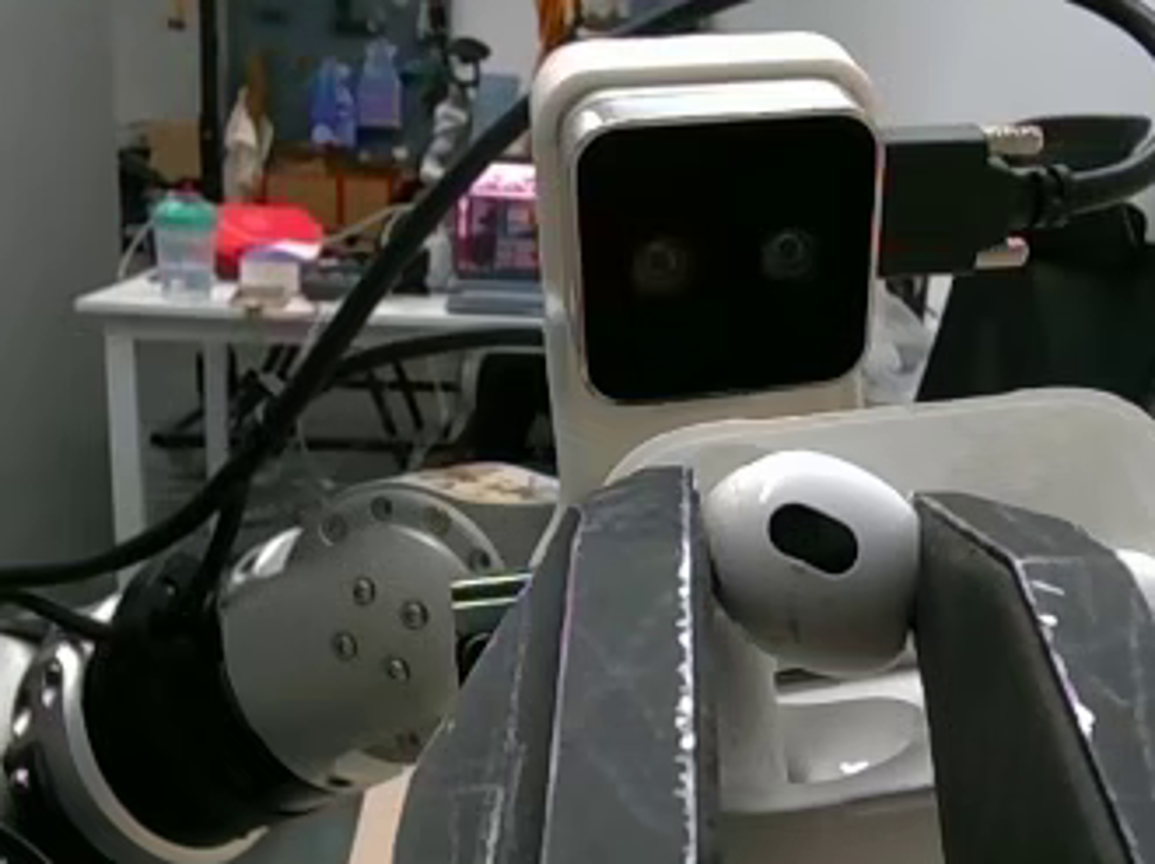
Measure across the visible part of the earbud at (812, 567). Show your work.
Physical span ~ 1.6 cm
Edge pixels: (812, 452), (812, 669)
Span in pixels = 669 - 452 = 217 px
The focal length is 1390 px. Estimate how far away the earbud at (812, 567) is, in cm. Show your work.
Depth = focal length * physical span / span in pixels = 1390 * 1.6 / 217 = 10.2 cm
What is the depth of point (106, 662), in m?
0.29
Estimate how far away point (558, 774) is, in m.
0.06
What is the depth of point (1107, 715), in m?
0.07
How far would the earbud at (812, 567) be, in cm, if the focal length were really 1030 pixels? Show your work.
Depth = focal length * physical span / span in pixels = 1030 * 1.6 / 217 = 7.6 cm
